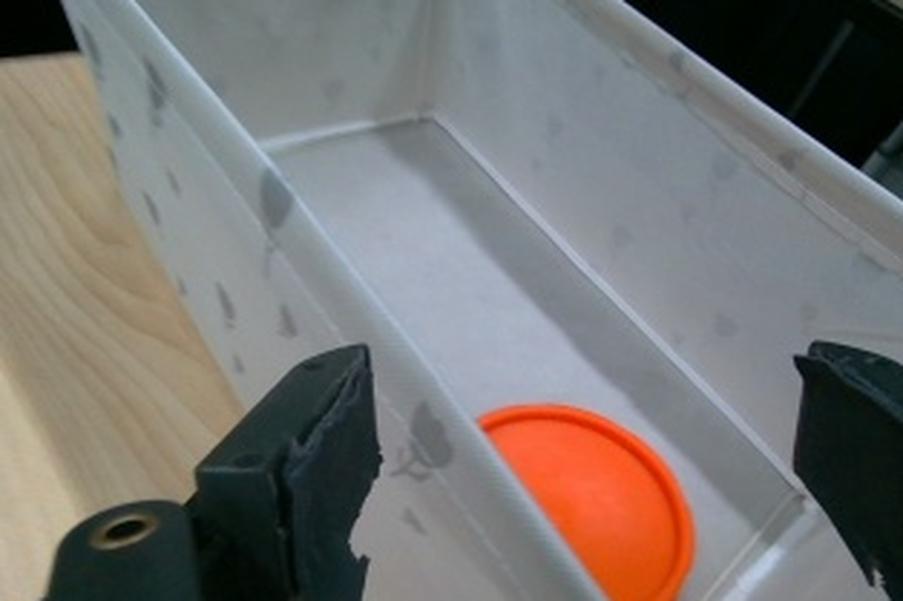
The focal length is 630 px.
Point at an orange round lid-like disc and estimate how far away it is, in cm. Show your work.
Location: (590, 504)
Edges: (542, 402), (680, 589)
Apparent span = sqrt((680 - 542)**2 + (589 - 402)**2) = 232 px
Actual span ~ 12.5 cm
Distance from the camera = focal length * actual span / apparent span = 630 * 12.5 / 232 = 33.9 cm
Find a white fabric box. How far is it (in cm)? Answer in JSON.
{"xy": [358, 317], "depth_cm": 18.1}
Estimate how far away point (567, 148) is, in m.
0.47
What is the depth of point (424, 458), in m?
0.17
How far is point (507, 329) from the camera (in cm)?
43.9
